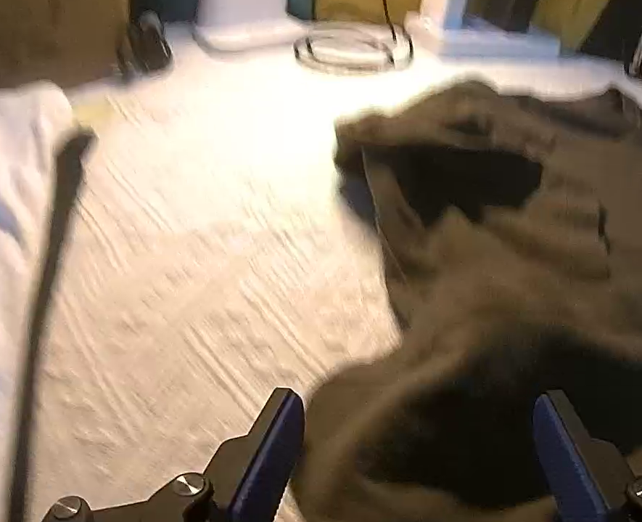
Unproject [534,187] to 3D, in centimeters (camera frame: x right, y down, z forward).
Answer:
(12.7, -4.6, 24.5)

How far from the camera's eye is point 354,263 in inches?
8.17

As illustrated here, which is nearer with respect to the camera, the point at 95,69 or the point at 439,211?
the point at 439,211

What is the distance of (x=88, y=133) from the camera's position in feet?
0.901

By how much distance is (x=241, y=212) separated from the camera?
0.228 metres

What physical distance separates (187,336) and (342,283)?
0.072 meters

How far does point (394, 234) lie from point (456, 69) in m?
0.276

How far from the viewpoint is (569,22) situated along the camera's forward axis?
1.464 ft

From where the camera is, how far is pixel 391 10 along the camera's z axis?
442 mm

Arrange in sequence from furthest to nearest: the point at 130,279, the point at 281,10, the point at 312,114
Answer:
the point at 281,10 > the point at 312,114 > the point at 130,279

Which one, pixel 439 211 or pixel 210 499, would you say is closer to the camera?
pixel 210 499

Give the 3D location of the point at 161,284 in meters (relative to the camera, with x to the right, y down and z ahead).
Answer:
(-0.073, 0.010, 0.194)

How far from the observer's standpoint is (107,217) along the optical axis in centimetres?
22.1

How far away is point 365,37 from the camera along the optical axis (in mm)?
423

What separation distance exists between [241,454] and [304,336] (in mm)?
90

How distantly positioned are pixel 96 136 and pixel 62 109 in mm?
38

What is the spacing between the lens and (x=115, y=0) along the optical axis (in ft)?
0.948

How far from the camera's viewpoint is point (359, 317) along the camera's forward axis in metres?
0.186

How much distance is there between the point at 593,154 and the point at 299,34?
0.945 feet

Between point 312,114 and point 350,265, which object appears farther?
point 312,114

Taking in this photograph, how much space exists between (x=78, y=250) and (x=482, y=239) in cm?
20.0

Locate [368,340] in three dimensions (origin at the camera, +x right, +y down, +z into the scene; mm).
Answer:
(19, 32, 178)

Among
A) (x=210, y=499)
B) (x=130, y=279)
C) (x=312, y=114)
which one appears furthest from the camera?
(x=312, y=114)
